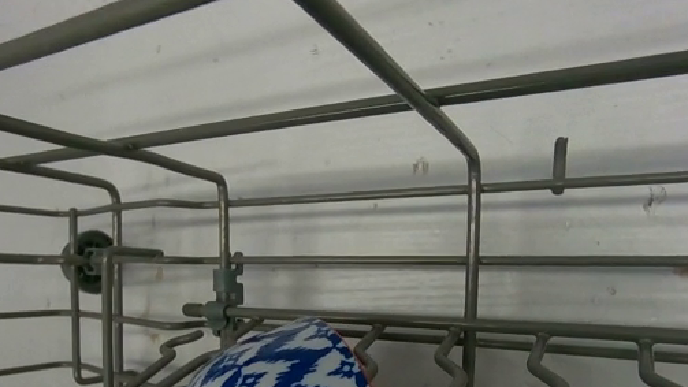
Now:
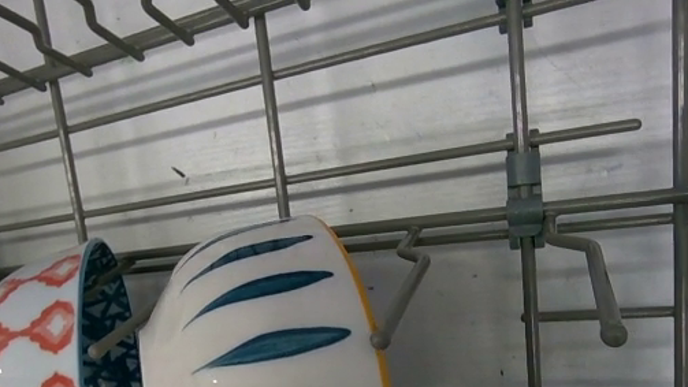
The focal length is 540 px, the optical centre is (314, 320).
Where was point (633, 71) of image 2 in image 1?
out of view
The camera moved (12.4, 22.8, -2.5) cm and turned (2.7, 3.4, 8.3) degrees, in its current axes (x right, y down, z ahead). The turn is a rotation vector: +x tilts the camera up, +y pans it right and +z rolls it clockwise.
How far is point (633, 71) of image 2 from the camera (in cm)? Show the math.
In image 1: out of view, so can't triangulate
Depth by eye ≈ 15.8 cm
